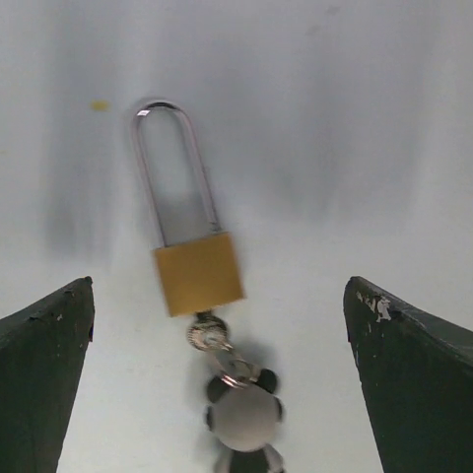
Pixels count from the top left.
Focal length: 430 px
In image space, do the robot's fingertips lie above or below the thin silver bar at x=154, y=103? below
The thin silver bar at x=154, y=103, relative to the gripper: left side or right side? left
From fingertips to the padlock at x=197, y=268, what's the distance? 1.5 cm
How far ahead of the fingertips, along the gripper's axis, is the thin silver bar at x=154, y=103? 6.1 cm
